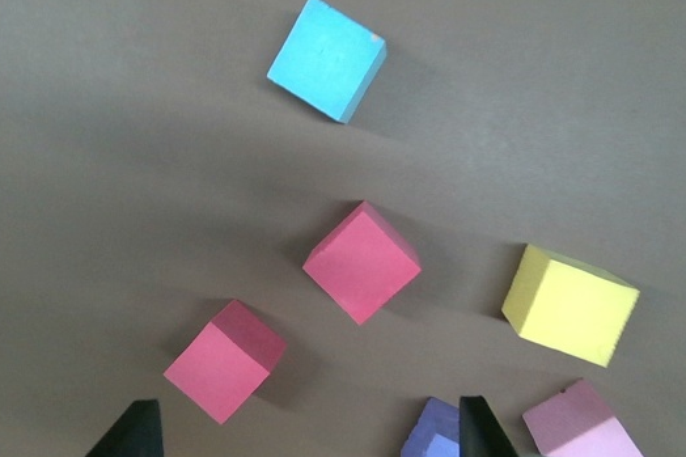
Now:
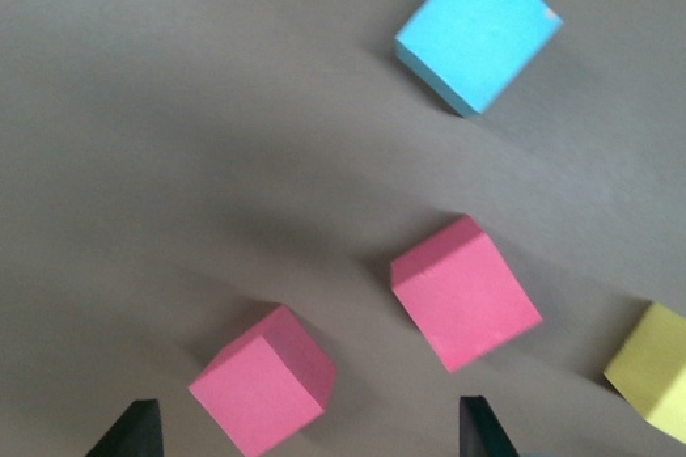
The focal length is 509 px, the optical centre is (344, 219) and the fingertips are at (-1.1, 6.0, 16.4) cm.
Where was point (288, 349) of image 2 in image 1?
[237, 331]
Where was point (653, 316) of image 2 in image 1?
[527, 255]
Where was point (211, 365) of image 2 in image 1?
[179, 354]
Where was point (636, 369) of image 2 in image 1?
[517, 300]
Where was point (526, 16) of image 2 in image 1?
[359, 43]
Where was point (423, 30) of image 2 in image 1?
[284, 66]
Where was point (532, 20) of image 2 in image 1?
[363, 45]
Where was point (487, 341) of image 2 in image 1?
[384, 295]
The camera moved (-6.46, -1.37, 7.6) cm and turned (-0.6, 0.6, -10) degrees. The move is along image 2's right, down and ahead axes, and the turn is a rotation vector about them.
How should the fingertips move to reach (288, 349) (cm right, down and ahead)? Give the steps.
Match in image 1: (237, 331)
Lens distortion: small
Without the rotation = (237, 331) rotated by (0.6, -0.6, 10) degrees = (214, 305)
Shift in x = 214 - 288 = -74 px
Pixels from centre = 214 - 344 = -130 px
Depth = (focal length * move right - pixels from centre * move ahead) / shift = (509 * (-6.46) - (-130) * 7.6) / (-74) = (-3288.14 - (-988)) / (-74) = -2300.14 / (-74) = 31.1 cm
Right of the camera = (x - centre x) * depth / focal length = (288 - 344) * 31.1 / 509 = -3.4 cm
Down from the camera = (y - centre y) * depth / focal length = (349 - 219) * 31.1 / 509 = 7.9 cm
From the fingertips = (right, down, depth) - fingertips = (-3.4, 7.9, 31.1) - (-1.1, 6.0, 16.4) = (-2.3, 1.9, 14.7) cm
Between the fingers? no
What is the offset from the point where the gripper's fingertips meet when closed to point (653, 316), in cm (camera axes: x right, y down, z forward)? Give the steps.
Match in image 1: (527, 255)
Lens distortion: small
Without the rotation = (527, 255) rotated by (0.6, -0.6, 10) degrees = (512, 280)
Shift in x = 512 - 653 = -141 px
Pixels from centre = 512 - 344 = 168 px
Depth = (focal length * move right - pixels from centre * move ahead) / shift = (509 * (-6.46) - 168 * 7.6) / (-141) = (-3288.14 - 1276.8) / (-141) = -4564.94 / (-141) = 32.4 cm
Right of the camera ~ 20.0 cm
Down from the camera ~ 6.2 cm
From the fingertips = (right, down, depth) - fingertips = (20.0, 6.2, 32.4) - (-1.1, 6.0, 16.4) = (21.1, 0.2, 16.0) cm
Between the fingers? no
